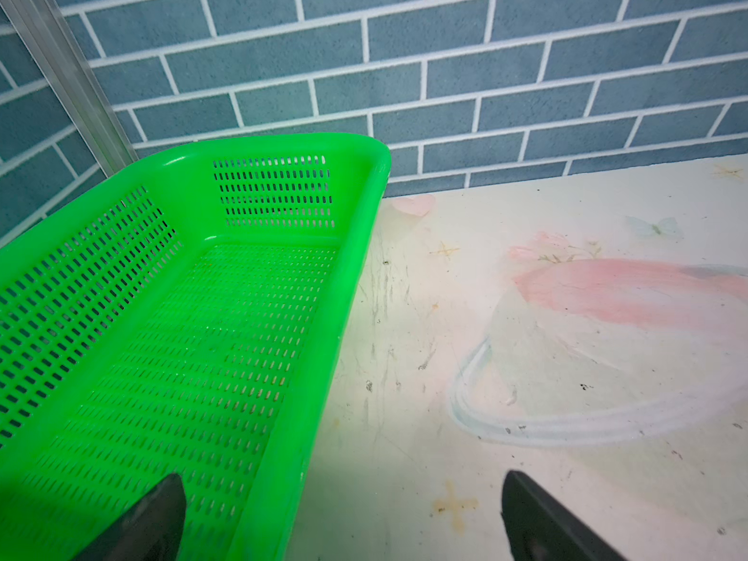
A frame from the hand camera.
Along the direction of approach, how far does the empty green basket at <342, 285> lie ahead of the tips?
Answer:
8.5 centimetres.
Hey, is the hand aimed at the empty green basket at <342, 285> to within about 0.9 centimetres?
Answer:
No.
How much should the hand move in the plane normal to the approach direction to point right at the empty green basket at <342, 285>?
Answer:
Right: 0.2 centimetres, up: 2.1 centimetres.
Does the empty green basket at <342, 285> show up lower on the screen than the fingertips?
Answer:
No.
